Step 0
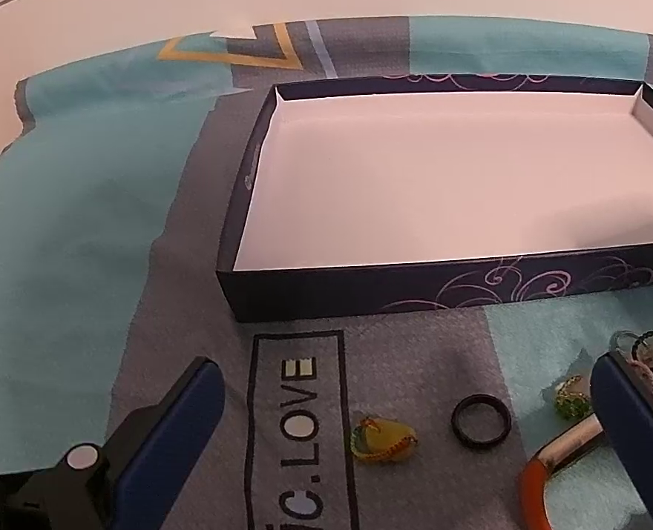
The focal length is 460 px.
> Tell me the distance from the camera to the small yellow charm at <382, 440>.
about 15.1 centimeters
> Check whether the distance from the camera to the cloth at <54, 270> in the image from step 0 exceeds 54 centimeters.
no
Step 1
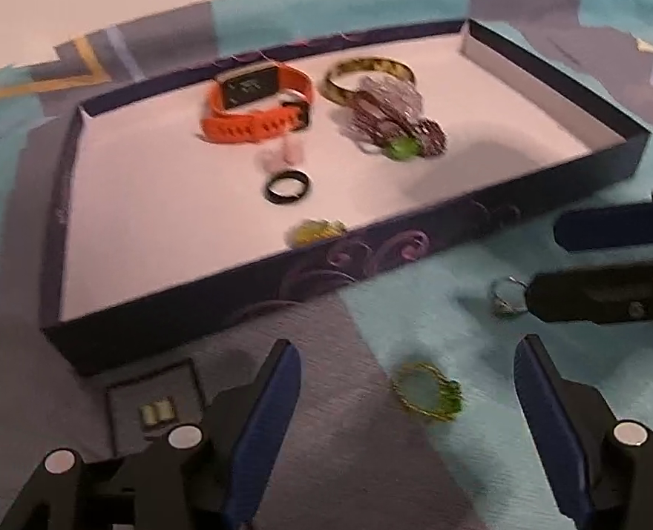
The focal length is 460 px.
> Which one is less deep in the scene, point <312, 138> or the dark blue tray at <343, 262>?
the dark blue tray at <343, 262>
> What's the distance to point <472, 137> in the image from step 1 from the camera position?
about 24.6 centimeters
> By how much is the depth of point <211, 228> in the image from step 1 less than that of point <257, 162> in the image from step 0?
5.2 centimeters
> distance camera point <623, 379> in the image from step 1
about 14.0 centimeters
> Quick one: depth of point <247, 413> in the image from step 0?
about 17.2 centimeters
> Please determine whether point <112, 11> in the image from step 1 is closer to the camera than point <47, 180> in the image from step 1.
no
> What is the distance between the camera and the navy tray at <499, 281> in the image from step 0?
about 18.0 centimeters
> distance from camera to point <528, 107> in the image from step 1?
about 26.8 centimeters
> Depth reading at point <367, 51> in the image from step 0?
about 38.1 centimeters
